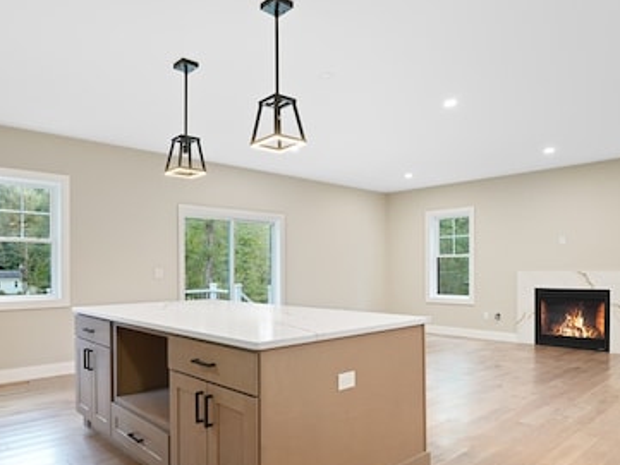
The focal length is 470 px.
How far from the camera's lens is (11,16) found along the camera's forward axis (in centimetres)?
276

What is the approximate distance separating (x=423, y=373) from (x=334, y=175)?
5.42 metres

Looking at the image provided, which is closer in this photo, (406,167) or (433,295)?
(406,167)

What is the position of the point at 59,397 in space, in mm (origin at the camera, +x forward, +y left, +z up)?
(3916, 2279, -1497)

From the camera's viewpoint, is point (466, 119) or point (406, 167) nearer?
point (466, 119)

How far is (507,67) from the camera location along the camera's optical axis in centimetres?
393

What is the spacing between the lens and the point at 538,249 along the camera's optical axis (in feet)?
25.3

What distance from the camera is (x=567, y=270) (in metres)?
7.43

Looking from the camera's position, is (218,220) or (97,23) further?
(218,220)

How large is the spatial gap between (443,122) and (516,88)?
3.15 ft

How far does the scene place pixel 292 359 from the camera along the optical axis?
1.92 meters

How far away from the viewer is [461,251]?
28.2ft

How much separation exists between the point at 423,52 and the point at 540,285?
5220mm

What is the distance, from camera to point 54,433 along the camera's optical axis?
303 centimetres

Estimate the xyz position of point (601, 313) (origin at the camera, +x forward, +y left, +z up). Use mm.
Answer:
(7116, -3985, -1172)

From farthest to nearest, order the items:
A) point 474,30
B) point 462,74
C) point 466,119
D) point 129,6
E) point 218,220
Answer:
point 218,220, point 466,119, point 462,74, point 474,30, point 129,6

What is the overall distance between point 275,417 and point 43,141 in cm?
443

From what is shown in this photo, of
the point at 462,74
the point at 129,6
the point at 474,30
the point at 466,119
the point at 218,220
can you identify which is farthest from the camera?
the point at 218,220

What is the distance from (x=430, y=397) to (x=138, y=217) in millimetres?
3792

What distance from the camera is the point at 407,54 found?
11.8ft

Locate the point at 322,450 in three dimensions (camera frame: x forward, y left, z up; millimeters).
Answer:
(2003, -46, -954)

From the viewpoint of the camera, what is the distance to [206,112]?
15.0 feet

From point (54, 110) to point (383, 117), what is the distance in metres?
3.18
